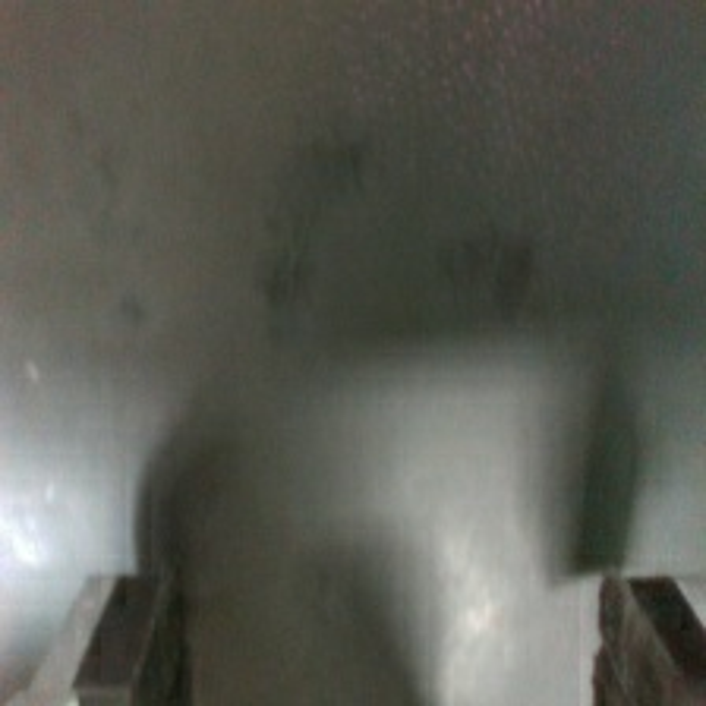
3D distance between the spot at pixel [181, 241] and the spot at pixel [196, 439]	1.9 cm.
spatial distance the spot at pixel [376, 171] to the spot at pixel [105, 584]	5.3 cm.
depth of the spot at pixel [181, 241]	7.5 cm.
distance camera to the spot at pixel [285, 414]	8.1 cm.
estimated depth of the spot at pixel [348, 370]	8.0 cm.
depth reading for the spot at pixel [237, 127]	7.2 cm.
